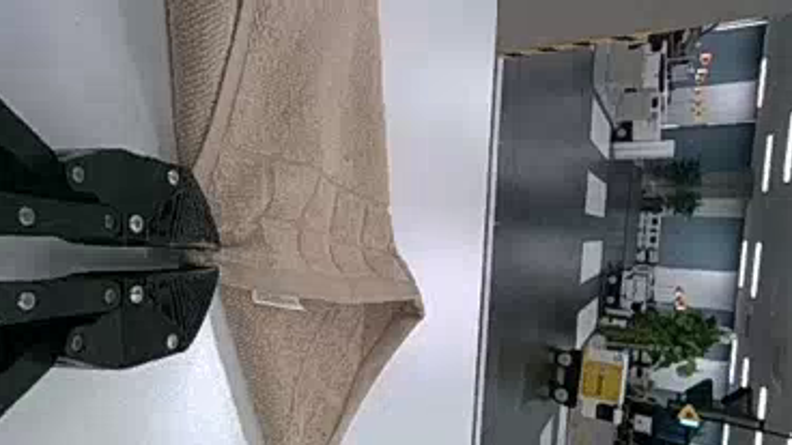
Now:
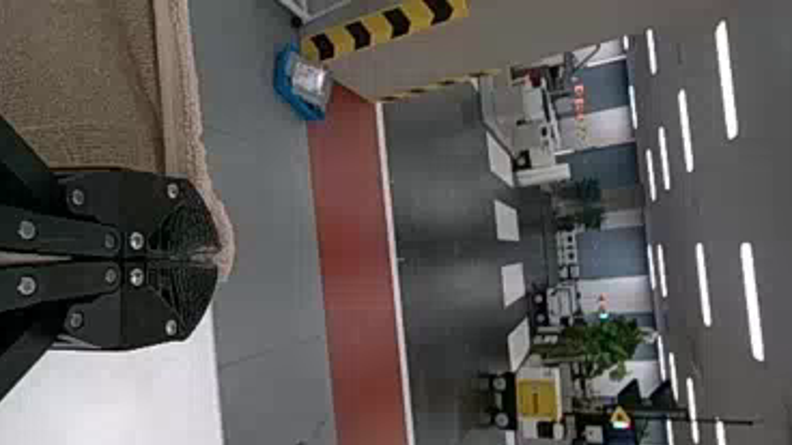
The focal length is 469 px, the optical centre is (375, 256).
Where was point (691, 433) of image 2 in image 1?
[754, 442]
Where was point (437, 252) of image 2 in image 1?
[529, 220]
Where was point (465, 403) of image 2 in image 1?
[530, 373]
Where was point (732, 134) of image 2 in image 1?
out of view
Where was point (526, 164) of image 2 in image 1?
[626, 136]
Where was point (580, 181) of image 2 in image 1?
[679, 161]
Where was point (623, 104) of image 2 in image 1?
[750, 78]
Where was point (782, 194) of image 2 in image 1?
out of view
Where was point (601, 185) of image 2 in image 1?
[702, 168]
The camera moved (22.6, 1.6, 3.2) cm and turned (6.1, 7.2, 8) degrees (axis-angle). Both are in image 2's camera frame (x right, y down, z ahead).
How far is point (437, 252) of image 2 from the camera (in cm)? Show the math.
Same point in image 1: (529, 220)
Lens distortion: small
With the camera's turn undone = (529, 220) rotated by (-6.1, -7.2, -8) degrees = (463, 254)
Disparity in x = 463 − 437 = 26 px
Pixels from centre = 463 − 375 = 88 px
Depth = (focal length × move right − pixels from centre × move ahead) / disparity = (469 × 22.6 − 88 × 3.2) / 26 = (10599.4 − 281.6) / 26 = 10317.8 / 26 = 396.8 cm
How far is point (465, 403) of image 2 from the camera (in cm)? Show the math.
Same point in image 1: (530, 373)
Lens distortion: small
With the camera's turn undone = (530, 373) rotated by (-6.1, -7.2, -8) degrees = (489, 404)
Disparity in x = 489 − 465 = 24 px
Pixels from centre = 489 − 375 = 114 px
Depth = (focal length × move right − pixels from centre × move ahead) / disparity = (469 × 22.6 − 114 × 3.2) / 24 = (10599.4 − 364.8) / 24 = 10234.6 / 24 = 426.4 cm
